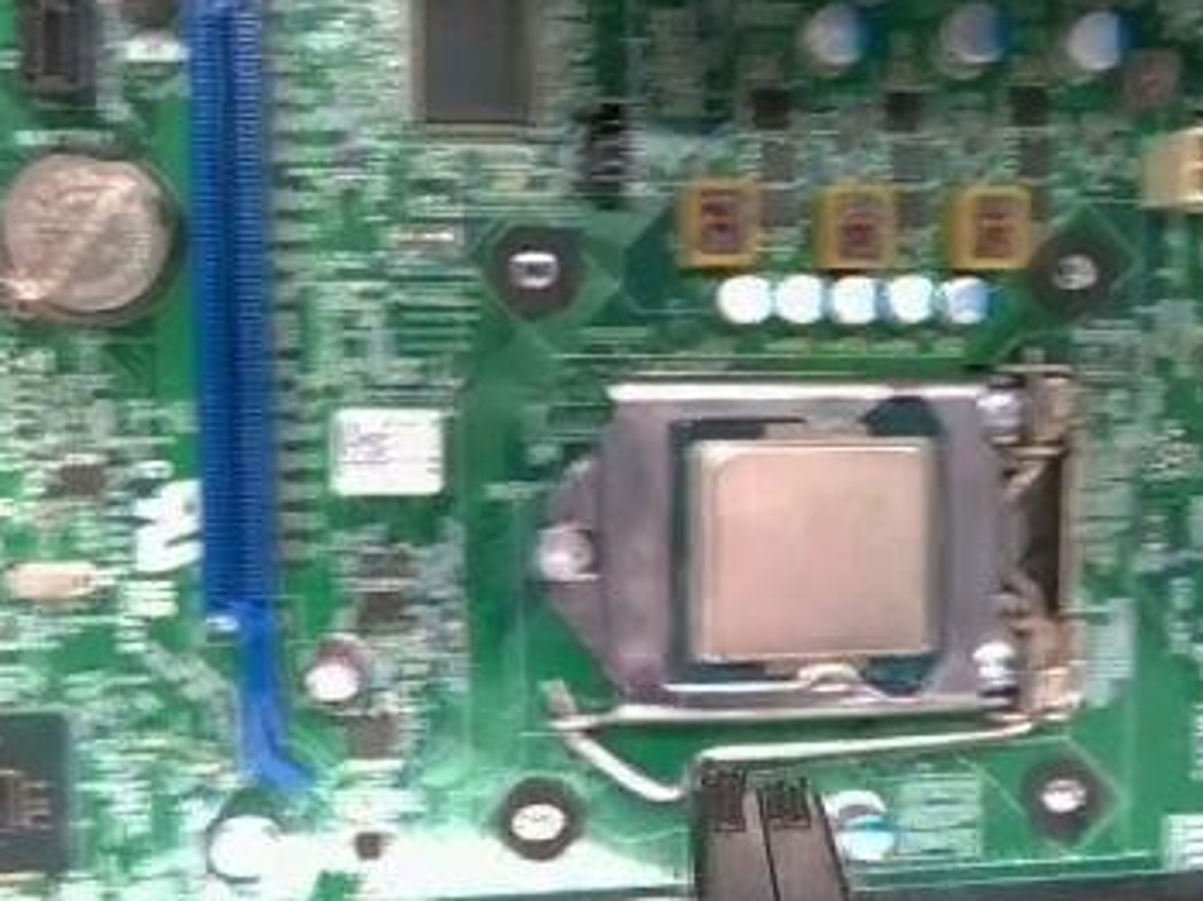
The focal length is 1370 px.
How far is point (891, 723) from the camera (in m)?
0.193
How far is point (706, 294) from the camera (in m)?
0.185
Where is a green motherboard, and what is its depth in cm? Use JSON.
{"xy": [396, 211], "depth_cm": 18.0}
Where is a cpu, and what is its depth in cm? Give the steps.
Location: (806, 534)
Edge pixels: (689, 545), (933, 545)
Size in the image = 933 - 689 = 244 px
Physical size ≈ 3.4 cm
Distance from the camera = focal length * physical size / size in the image = 1370 * 3.4 / 244 = 19.1 cm
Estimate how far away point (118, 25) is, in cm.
17.2
